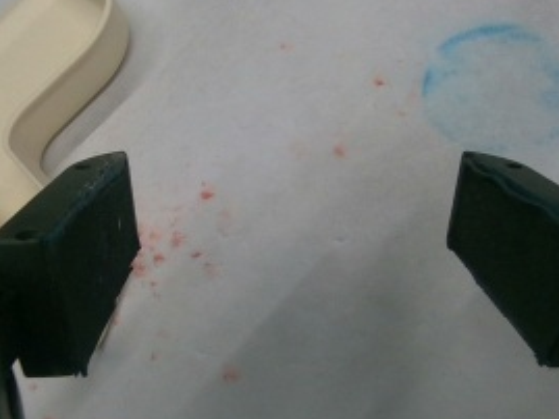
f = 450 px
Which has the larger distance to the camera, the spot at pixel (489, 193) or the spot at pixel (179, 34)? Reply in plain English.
Of the spot at pixel (489, 193) and the spot at pixel (179, 34), the camera is farther from the spot at pixel (179, 34).
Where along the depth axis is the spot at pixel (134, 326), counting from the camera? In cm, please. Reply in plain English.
The estimated depth of the spot at pixel (134, 326) from the camera is 13.8 centimeters.
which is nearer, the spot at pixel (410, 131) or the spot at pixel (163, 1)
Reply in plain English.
Of the spot at pixel (410, 131) and the spot at pixel (163, 1), the lower depth value goes to the spot at pixel (410, 131).
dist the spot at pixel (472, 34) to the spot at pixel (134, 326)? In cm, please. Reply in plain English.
The spot at pixel (472, 34) and the spot at pixel (134, 326) are 14.7 centimeters apart.
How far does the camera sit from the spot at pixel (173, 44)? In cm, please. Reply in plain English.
From the look of it, the spot at pixel (173, 44) is 18.9 centimeters from the camera.
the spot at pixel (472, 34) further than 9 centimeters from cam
Yes
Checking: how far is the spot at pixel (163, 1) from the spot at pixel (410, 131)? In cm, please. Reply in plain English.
From the spot at pixel (163, 1) to the spot at pixel (410, 131) it is 13.3 centimeters.
